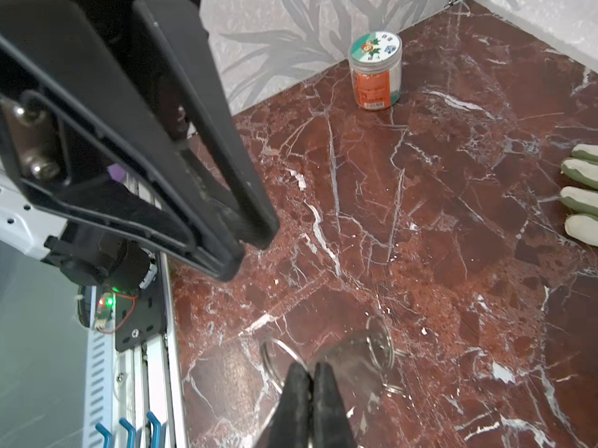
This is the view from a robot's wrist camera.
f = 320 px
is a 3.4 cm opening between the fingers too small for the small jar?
Yes.
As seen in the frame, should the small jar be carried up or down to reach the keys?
down
